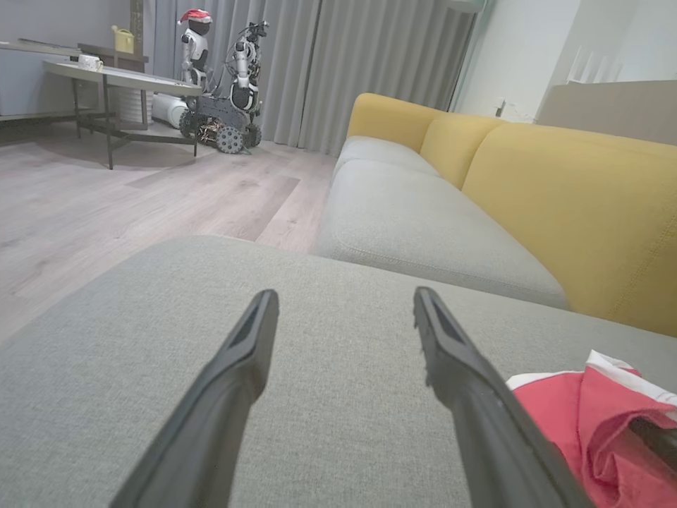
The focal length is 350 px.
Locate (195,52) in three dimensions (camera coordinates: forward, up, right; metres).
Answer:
(3.086, 1.772, -1.255)

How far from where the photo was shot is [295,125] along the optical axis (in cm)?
360.8

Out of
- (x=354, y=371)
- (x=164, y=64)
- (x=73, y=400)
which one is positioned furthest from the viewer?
(x=164, y=64)

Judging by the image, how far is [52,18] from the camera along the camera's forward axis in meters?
2.19

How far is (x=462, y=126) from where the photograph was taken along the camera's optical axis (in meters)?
1.88

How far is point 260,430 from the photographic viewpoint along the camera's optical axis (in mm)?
243

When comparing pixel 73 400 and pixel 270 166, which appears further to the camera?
pixel 270 166

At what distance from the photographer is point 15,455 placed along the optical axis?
20.2cm

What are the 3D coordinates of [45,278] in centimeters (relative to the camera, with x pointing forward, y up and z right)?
(91.7, -6.5, -79.0)

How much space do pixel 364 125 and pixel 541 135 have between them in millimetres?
1855

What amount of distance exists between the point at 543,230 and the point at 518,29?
191.3 centimetres

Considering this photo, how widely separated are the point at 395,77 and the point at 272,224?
2.55 meters

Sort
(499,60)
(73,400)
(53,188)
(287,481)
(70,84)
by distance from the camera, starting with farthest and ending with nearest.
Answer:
1. (499,60)
2. (70,84)
3. (53,188)
4. (73,400)
5. (287,481)

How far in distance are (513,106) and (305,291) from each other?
7.031 feet

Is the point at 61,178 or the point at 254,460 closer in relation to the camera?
the point at 254,460

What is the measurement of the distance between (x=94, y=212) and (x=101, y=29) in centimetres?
217.6

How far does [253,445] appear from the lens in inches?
9.18

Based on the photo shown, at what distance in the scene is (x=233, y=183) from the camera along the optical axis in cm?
202.7

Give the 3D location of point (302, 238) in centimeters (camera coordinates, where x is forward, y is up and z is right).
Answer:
(152.0, 6.5, -15.8)

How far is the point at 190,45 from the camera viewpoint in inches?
120.66

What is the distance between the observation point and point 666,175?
640 millimetres

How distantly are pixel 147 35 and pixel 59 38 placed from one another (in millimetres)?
1144
